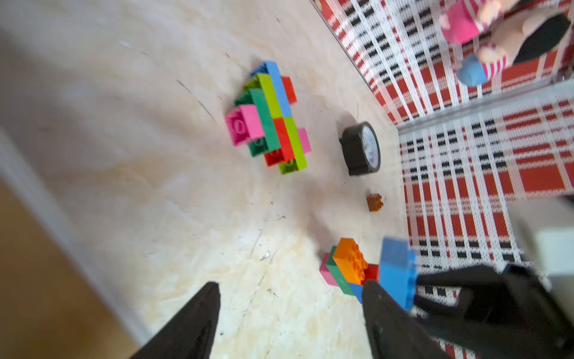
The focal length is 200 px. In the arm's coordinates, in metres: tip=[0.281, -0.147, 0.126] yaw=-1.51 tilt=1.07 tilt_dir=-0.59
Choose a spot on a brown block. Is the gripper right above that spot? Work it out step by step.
Brown block: pixel (374, 202)
Where the gripper would land: (187, 272)
Error right in the picture ≈ 0.384 m
Error up in the picture ≈ 0.107 m
Picture right, in the arm's axes = (cos(yaw), sin(yaw)) = (cos(-1.51), sin(-1.51)) = (0.061, -0.998)
Picture up, in the arm's axes = (-sin(yaw), cos(yaw)) = (0.998, 0.061)
Move = error right * picture right + error up * picture up = 0.384 * (0.061, -0.998) + 0.107 * (0.998, 0.061) = (0.130, -0.377) m
Goal = tip + move = (0.281, -0.147) + (0.130, -0.377) = (0.411, -0.524) m
Length of the move = sqrt(0.130^2 + (-0.377)^2) = 0.399 m
Lined up (within 0.02 m)? 0.399 >= 0.02, so no
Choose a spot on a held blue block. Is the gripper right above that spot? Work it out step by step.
Held blue block: pixel (395, 273)
Where the gripper would land: (187, 272)
Error right in the picture ≈ 0.090 m
Error up in the picture ≈ 0.002 m
Picture right, in the arm's axes = (cos(yaw), sin(yaw)) = (cos(-1.51), sin(-1.51)) = (0.061, -0.998)
Picture up, in the arm's axes = (-sin(yaw), cos(yaw)) = (0.998, 0.061)
Move = error right * picture right + error up * picture up = 0.090 * (0.061, -0.998) + 0.002 * (0.998, 0.061) = (0.007, -0.090) m
Goal = tip + move = (0.281, -0.147) + (0.007, -0.090) = (0.288, -0.237) m
Length of the move = sqrt(0.007^2 + (-0.090)^2) = 0.090 m
Lined up (within 0.02 m)? 0.090 >= 0.02, so no
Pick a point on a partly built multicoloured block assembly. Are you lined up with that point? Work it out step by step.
Partly built multicoloured block assembly: pixel (270, 118)
Where the gripper would land: (187, 272)
Error right in the picture ≈ 0.053 m
Error up in the picture ≈ 0.147 m
Picture right, in the arm's axes = (cos(yaw), sin(yaw)) = (cos(-1.51), sin(-1.51)) = (0.061, -0.998)
Picture up, in the arm's axes = (-sin(yaw), cos(yaw)) = (0.998, 0.061)
Move = error right * picture right + error up * picture up = 0.053 * (0.061, -0.998) + 0.147 * (0.998, 0.061) = (0.150, -0.044) m
Goal = tip + move = (0.281, -0.147) + (0.150, -0.044) = (0.431, -0.191) m
Length of the move = sqrt(0.150^2 + (-0.044)^2) = 0.156 m
Lined up (within 0.02 m)? 0.156 >= 0.02, so no
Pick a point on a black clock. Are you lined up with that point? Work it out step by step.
Black clock: pixel (361, 150)
Where the gripper would land: (187, 272)
Error right in the picture ≈ 0.281 m
Error up in the picture ≈ 0.186 m
Picture right, in the arm's axes = (cos(yaw), sin(yaw)) = (cos(-1.51), sin(-1.51)) = (0.061, -0.998)
Picture up, in the arm's axes = (-sin(yaw), cos(yaw)) = (0.998, 0.061)
Move = error right * picture right + error up * picture up = 0.281 * (0.061, -0.998) + 0.186 * (0.998, 0.061) = (0.203, -0.269) m
Goal = tip + move = (0.281, -0.147) + (0.203, -0.269) = (0.484, -0.416) m
Length of the move = sqrt(0.203^2 + (-0.269)^2) = 0.337 m
Lined up (within 0.02 m)? 0.337 >= 0.02, so no
